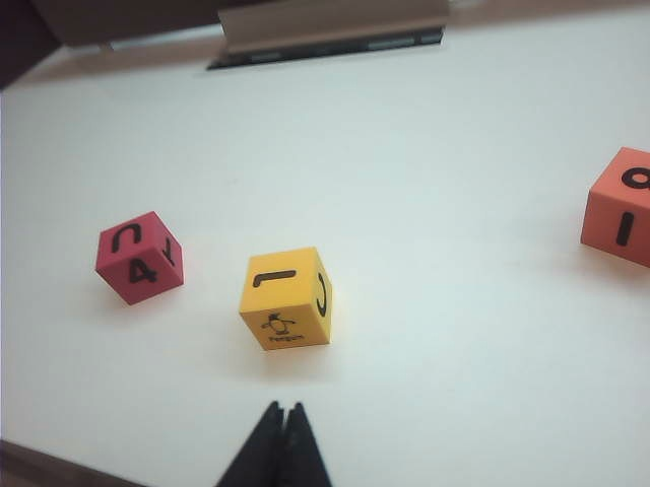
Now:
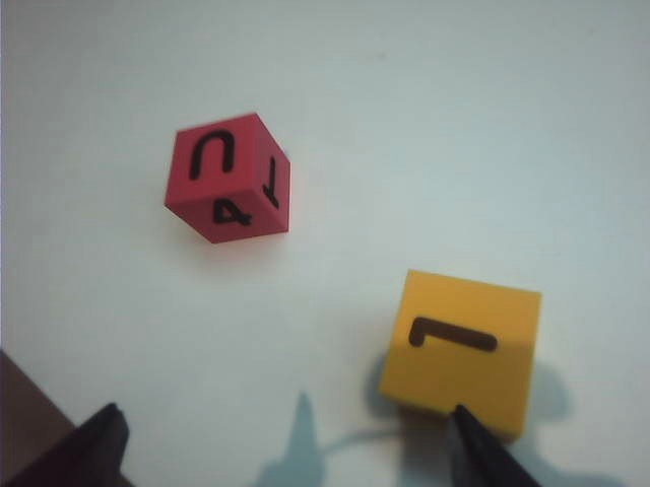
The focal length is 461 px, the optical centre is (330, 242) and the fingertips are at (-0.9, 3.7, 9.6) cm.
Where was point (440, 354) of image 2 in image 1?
[269, 286]
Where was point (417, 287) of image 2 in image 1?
[255, 263]
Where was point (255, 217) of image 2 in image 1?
[159, 273]
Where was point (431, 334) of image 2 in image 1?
[264, 279]
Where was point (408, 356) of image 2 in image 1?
[253, 292]
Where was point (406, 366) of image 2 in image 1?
[252, 296]
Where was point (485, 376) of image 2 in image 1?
[292, 287]
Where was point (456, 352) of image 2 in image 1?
[276, 282]
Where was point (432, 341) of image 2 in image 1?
[264, 282]
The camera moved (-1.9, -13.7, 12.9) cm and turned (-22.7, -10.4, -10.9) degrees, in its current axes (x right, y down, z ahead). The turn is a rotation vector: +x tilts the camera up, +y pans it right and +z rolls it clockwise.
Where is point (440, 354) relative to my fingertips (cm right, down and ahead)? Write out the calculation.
Match in image 1: (269, 286)
Lens distortion: small
Corrected for the turn = (269, 286) rotated by (22.7, 10.4, 10.9) degrees = (363, 95)
Parallax in y = 95 - 354 = -259 px
Pixels from centre = 95 - 242 = -147 px
Depth = (focal length · move down - pixels from centre · move ahead) / parallax = (461 · (-13.7) - (-147) · 12.9) / (-259) = (-6315.7 - (-1896.3)) / (-259) = -4419.4 / (-259) = 17.1 cm
Right of the camera = (x - centre x) · depth / focal length = (440 - 330) · 17.1 / 461 = 4.1 cm
Down from the camera = (y - centre y) · depth / focal length = (354 - 242) · 17.1 / 461 = 4.2 cm
From the fingertips = (right, down, depth) - fingertips = (4.1, 4.2, 17.1) - (-0.9, 3.7, 9.6) = (5.0, 0.5, 7.5) cm
Between the fingers? no
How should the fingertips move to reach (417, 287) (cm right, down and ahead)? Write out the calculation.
Match in image 1: (255, 263)
Lens distortion: small
Corrected for the turn = (255, 263) rotated by (22.7, 10.4, 10.9) degrees = (353, 67)
Parallax in y = 67 - 287 = -220 px
Pixels from centre = 67 - 242 = -175 px
Depth = (focal length · move down - pixels from centre · move ahead) / parallax = (461 · (-13.7) - (-175) · 12.9) / (-220) = (-6315.7 - (-2257.5)) / (-220) = -4058.2 / (-220) = 18.4 cm
Right of the camera = (x - centre x) · depth / focal length = (417 - 330) · 18.4 / 461 = 3.5 cm
Down from the camera = (y - centre y) · depth / focal length = (287 - 242) · 18.4 / 461 = 1.8 cm
From the fingertips = (right, down, depth) - fingertips = (3.5, 1.8, 18.4) - (-0.9, 3.7, 9.6) = (4.4, -1.9, 8.8) cm
Between the fingers? no
